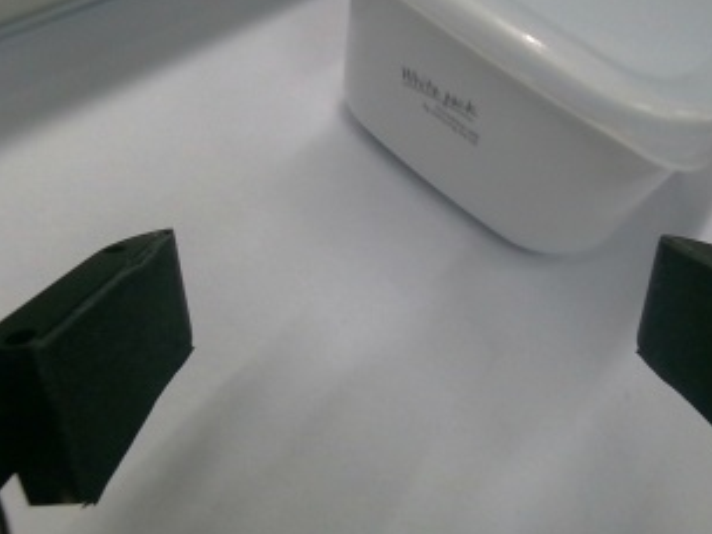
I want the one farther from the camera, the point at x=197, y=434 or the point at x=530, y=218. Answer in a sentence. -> The point at x=530, y=218 lies farther out.
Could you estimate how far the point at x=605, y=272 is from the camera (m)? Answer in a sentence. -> That's 0.159 metres.
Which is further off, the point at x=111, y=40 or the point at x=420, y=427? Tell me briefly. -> The point at x=111, y=40.
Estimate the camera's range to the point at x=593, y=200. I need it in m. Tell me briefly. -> Estimated at 0.133 metres.
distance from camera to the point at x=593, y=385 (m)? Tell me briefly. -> About 0.138 metres.
